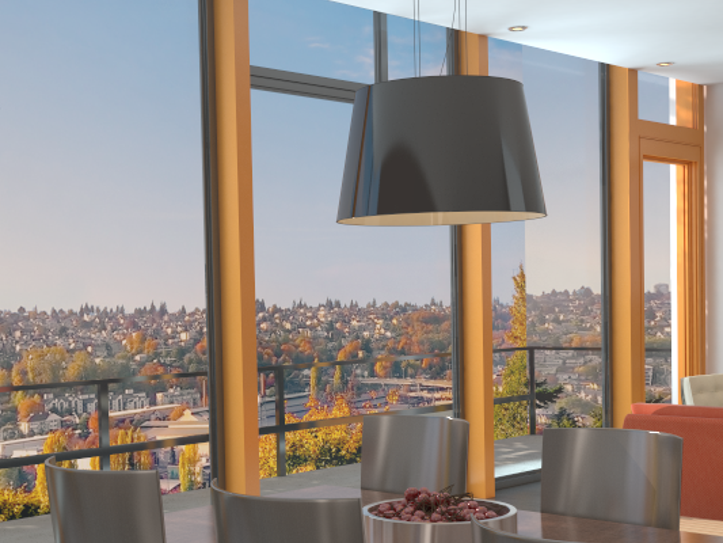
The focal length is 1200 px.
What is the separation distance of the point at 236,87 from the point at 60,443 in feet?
7.08

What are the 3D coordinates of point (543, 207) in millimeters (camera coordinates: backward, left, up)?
(-3197, -472, 166)

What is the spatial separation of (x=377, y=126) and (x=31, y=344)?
3.25 meters

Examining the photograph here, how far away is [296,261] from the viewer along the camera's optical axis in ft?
23.7

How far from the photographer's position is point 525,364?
895 cm

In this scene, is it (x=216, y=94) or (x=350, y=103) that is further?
(x=350, y=103)

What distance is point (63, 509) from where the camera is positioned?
3.10m

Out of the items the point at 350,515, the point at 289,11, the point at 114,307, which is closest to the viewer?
the point at 350,515

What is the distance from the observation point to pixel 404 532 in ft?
10.2

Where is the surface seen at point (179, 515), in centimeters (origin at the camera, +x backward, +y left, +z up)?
(-379, 58, -78)

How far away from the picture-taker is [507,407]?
346 inches

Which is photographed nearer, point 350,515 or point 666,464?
point 350,515

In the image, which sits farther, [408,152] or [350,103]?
[350,103]

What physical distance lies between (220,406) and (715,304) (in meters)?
5.53

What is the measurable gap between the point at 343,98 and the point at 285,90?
503mm

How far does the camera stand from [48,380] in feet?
19.3

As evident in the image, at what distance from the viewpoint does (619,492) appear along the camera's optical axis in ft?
12.3

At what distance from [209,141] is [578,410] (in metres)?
4.17

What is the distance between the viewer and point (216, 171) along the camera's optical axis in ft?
22.1

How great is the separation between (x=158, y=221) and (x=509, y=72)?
11.3 feet

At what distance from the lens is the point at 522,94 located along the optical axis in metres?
3.23

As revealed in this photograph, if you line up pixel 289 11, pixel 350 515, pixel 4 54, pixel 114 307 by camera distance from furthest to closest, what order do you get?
pixel 289 11 > pixel 114 307 > pixel 4 54 > pixel 350 515

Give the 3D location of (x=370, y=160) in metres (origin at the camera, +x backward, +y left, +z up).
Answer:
(-3.12, -0.02, 0.28)
